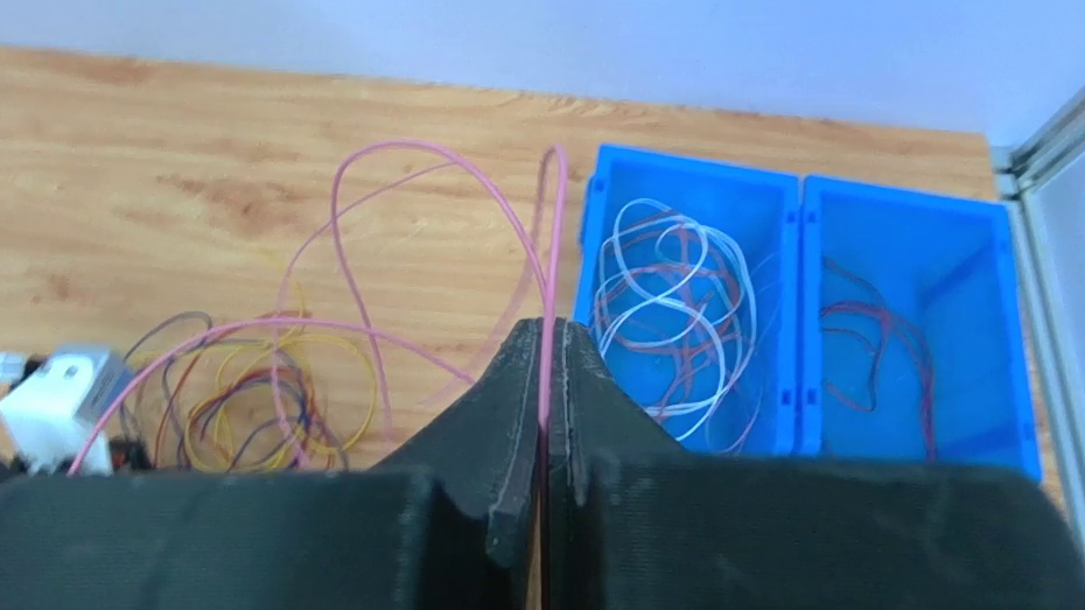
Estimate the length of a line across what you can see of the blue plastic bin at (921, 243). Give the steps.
Physical size: about 15.4 cm
Edges: (802, 324), (1021, 330)
Apparent size = sqrt((1021 - 802)^2 + (330 - 324)^2) = 219 px
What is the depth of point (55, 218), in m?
0.644
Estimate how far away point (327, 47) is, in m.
0.689
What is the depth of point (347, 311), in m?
0.619
